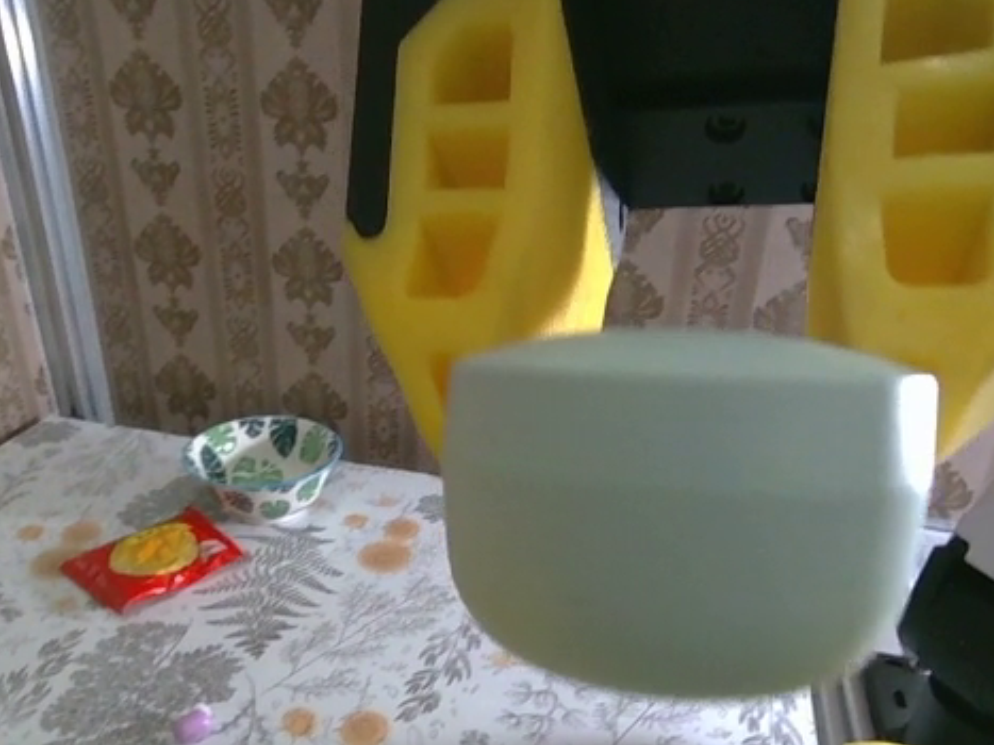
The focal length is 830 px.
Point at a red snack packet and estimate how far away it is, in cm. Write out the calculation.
Position in the image: (162, 558)
Opposite edges: (85, 590), (223, 533)
Apparent span = √((223 − 85)² + (590 − 533)²) = 149 px
Physical span ≈ 10.3 cm
Depth = focal length × physical span / apparent span = 830 × 10.3 / 149 = 57.4 cm
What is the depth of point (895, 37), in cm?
8.9
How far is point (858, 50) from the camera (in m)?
0.087
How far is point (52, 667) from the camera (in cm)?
51.5
